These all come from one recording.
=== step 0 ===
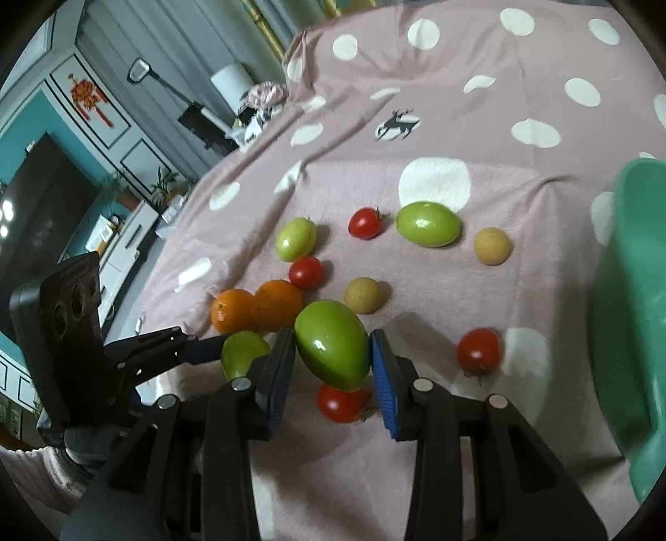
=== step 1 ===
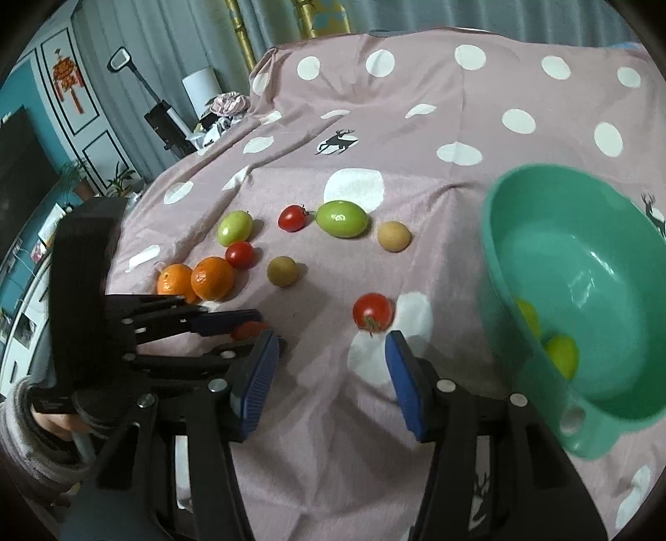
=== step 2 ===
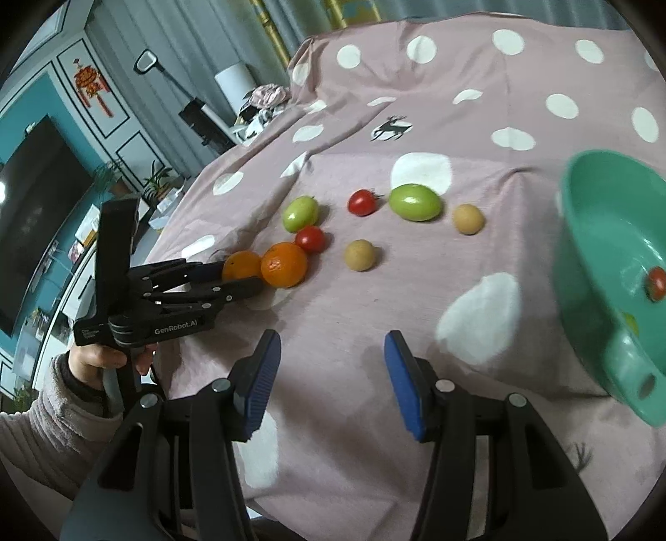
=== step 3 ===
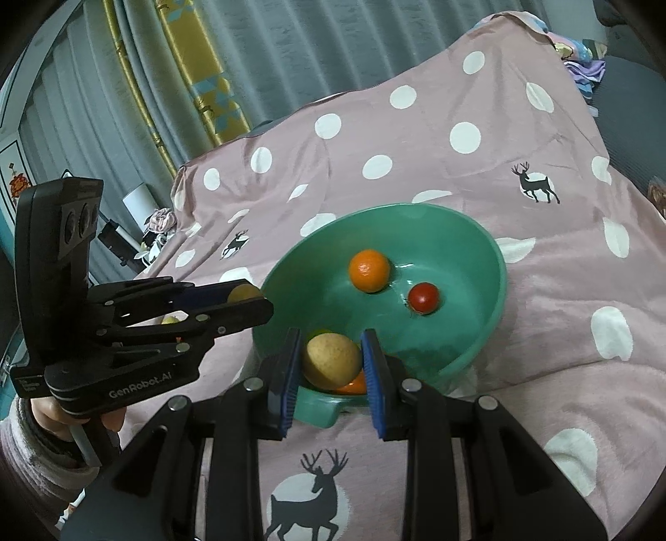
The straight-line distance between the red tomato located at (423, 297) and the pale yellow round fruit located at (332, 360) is 0.15 m.
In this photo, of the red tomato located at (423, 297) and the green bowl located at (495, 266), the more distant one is the red tomato.
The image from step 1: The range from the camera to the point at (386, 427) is 0.10 m.
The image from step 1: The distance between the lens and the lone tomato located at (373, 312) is 0.17 m.
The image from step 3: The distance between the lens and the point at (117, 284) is 0.14 m.
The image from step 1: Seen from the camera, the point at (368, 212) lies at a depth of 0.26 m.
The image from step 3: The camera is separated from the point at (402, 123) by 0.48 m.
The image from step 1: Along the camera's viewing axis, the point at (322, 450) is 0.11 m out.
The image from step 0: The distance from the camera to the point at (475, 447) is 0.06 m.
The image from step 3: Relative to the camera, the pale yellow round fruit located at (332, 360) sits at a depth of 0.10 m.
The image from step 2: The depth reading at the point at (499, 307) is 0.13 m.
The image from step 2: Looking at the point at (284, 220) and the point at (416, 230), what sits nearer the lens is the point at (416, 230).
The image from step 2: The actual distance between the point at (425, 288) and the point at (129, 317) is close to 0.22 m.
